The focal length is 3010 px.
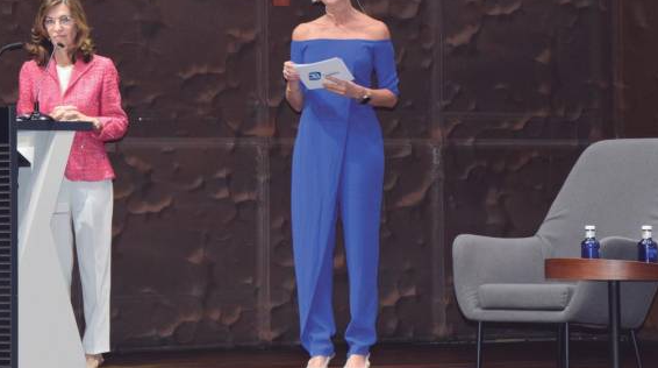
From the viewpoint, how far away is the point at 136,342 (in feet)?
50.8

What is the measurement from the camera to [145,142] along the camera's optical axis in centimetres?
1553

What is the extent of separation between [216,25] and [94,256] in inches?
111

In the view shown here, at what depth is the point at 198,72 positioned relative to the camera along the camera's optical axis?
51.6ft

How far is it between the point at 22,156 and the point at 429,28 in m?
4.88

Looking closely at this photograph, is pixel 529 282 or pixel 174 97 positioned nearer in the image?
pixel 529 282

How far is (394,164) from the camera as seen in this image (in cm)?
1656

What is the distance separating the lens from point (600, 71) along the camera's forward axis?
17463 mm

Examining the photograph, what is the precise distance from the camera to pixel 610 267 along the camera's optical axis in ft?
32.4

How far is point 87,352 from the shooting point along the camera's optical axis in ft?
43.7

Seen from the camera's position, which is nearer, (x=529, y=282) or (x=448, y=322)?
(x=529, y=282)

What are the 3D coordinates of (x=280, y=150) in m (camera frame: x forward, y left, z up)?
(16.13, 0.26, 0.18)

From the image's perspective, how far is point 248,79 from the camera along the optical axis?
15.9 m

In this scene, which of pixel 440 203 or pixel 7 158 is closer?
pixel 7 158

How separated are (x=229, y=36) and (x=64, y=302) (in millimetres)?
3799

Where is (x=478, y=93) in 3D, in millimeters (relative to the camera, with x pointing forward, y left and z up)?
(16951, -840, 507)

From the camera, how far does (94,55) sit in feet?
44.4

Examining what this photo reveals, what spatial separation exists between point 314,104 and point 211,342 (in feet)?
10.0

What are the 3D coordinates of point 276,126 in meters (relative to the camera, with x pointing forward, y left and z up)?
(16.07, 0.28, 0.31)

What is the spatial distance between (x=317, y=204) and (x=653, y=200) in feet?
6.44

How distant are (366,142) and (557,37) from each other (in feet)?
14.6
